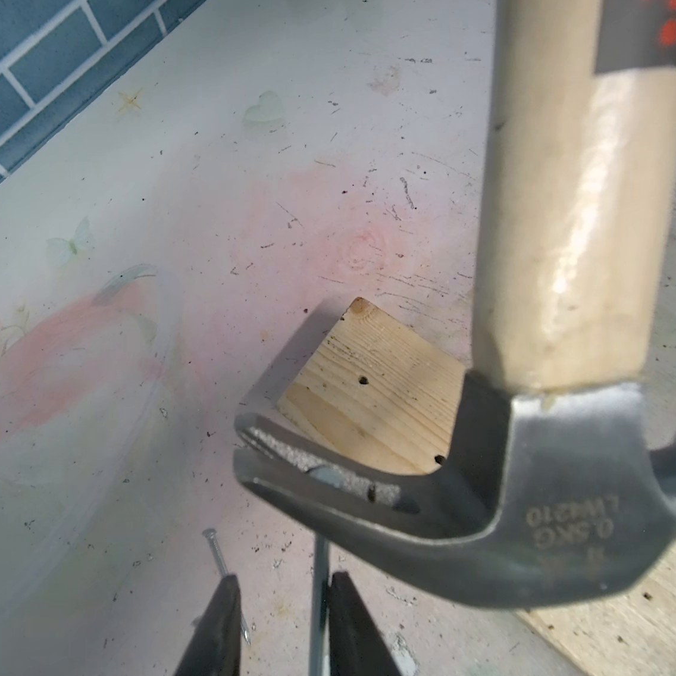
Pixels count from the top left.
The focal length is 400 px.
- gripper aim correction toward the handle at [592, 31] (centimeters): right by 4.6, up by 10.1
- the pale wooden block fingertip range (centimeters): 17.0
- fingers to the handle at [592, 31] forward along the gripper's pointing direction (centimeters): 1.2
